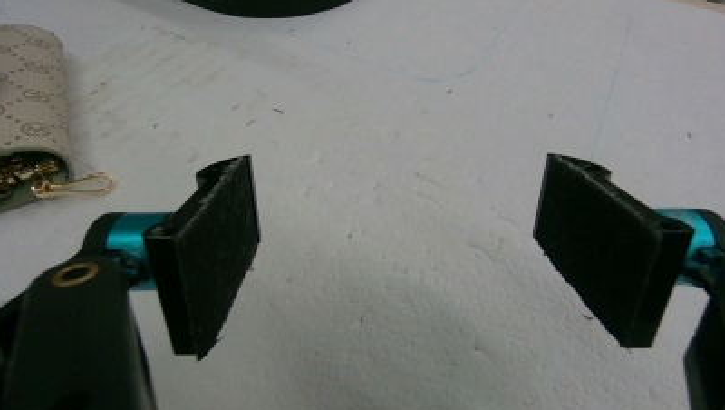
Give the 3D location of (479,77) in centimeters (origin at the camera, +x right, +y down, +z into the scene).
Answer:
(6.5, -7.1, 21.7)

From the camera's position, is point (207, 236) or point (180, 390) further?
point (180, 390)

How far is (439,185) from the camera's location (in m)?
0.166

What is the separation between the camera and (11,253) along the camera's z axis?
0.141 metres

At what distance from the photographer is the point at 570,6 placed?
0.277m

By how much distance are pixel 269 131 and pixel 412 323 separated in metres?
0.110

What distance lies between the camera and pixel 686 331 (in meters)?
0.128

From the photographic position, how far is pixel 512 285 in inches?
5.43

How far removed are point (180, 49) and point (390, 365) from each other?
0.210 m

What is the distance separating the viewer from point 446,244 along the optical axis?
0.148 metres

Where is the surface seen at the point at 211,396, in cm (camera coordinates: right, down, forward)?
(-4.3, 5.5, 11.3)

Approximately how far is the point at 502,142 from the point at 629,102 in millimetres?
83

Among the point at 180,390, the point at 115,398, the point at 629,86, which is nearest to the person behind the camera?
the point at 115,398

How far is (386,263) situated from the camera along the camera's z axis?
0.142 meters

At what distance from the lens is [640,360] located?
12.2 centimetres

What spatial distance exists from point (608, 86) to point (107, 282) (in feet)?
0.809

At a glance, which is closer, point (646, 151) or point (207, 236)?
point (207, 236)

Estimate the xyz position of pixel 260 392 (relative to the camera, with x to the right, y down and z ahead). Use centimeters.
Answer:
(-3.0, 5.4, 11.4)

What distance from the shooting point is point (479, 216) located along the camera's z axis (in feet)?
0.514

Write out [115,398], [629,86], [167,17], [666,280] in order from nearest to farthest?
[115,398], [666,280], [629,86], [167,17]

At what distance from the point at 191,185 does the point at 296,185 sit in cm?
4.3

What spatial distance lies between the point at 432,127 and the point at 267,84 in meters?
0.090

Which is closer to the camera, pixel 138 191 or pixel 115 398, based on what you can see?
pixel 115 398
